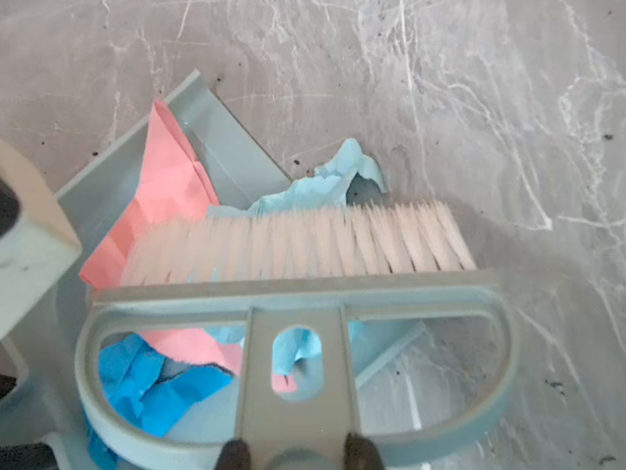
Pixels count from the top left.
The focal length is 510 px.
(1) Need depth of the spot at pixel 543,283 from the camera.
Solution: Looks like 17.2 cm.
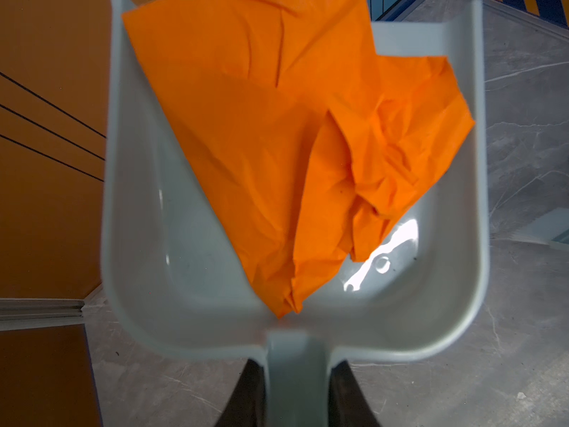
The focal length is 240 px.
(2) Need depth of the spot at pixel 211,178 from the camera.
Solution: Looks like 9.3 cm.
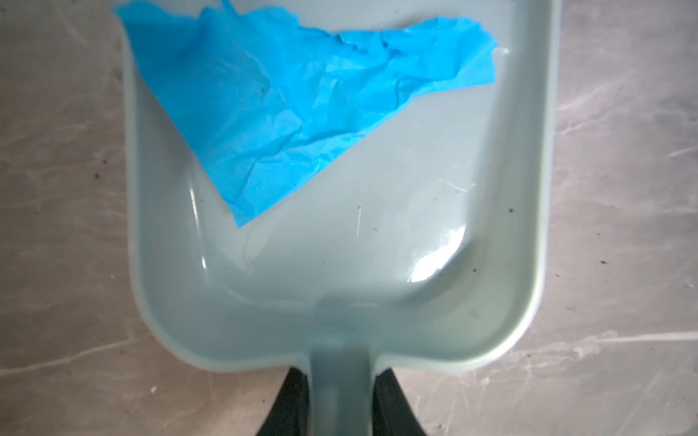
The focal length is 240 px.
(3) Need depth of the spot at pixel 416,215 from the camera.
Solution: Looks like 9.3 cm.
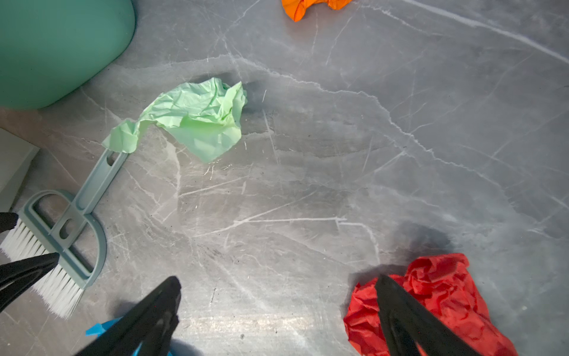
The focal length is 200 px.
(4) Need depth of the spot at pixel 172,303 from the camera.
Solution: Looks like 8.9 cm.
